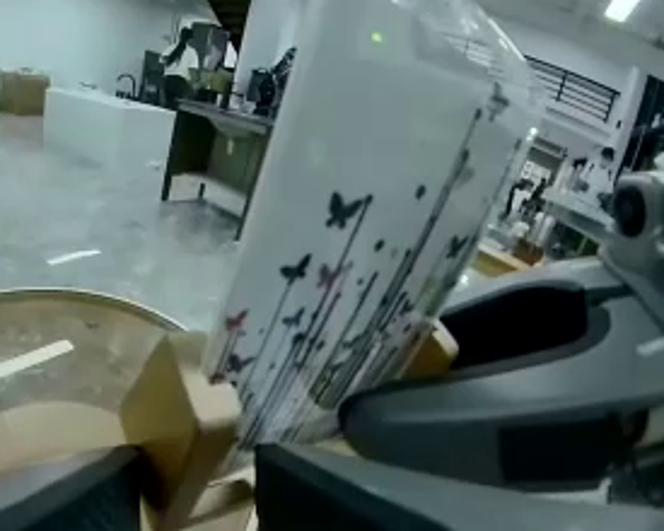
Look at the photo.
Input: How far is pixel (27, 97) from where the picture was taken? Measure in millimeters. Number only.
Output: 3218
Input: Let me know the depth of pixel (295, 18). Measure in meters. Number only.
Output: 3.948
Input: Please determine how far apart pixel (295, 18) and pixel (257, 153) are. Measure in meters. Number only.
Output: 3.114
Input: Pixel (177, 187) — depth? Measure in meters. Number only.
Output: 2.230
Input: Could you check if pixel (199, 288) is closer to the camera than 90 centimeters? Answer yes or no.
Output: no
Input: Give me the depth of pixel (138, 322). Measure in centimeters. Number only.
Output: 55.0
